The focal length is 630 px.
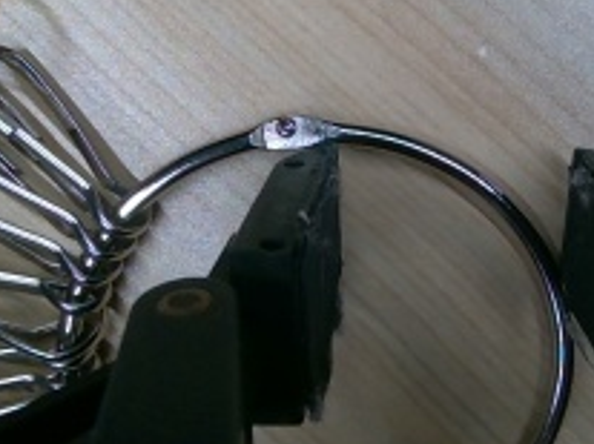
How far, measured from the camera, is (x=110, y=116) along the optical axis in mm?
115

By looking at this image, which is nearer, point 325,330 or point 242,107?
point 325,330

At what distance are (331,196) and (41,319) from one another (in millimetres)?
66

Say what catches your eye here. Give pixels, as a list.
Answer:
- large metal ring (546, 307)

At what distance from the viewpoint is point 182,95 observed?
0.113 metres

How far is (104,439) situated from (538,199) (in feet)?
0.263

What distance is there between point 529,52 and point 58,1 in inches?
3.22

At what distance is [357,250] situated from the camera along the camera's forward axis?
113 millimetres

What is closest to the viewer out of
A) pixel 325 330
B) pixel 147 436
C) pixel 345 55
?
pixel 147 436

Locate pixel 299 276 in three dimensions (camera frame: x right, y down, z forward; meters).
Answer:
(0.001, 0.006, 0.071)

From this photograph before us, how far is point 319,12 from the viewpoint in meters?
0.106

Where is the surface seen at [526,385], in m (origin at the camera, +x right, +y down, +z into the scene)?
(0.043, 0.030, 0.113)

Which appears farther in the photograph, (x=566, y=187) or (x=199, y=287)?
(x=566, y=187)

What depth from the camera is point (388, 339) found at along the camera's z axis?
115mm

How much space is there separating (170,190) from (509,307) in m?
0.065

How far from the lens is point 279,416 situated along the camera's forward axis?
0.078m

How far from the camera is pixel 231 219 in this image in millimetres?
115

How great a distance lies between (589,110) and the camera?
102 mm
